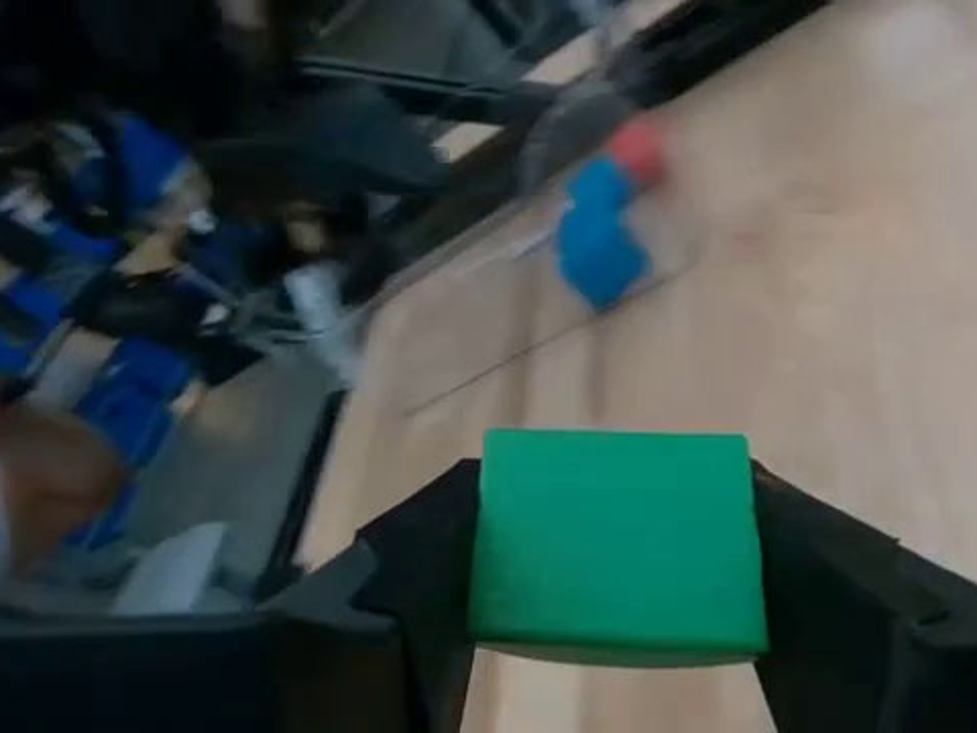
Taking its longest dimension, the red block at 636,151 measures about 36 millimetres.
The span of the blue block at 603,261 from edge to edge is 39 millimetres.
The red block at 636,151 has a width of 25 millimetres.
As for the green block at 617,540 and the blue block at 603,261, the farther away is the blue block.
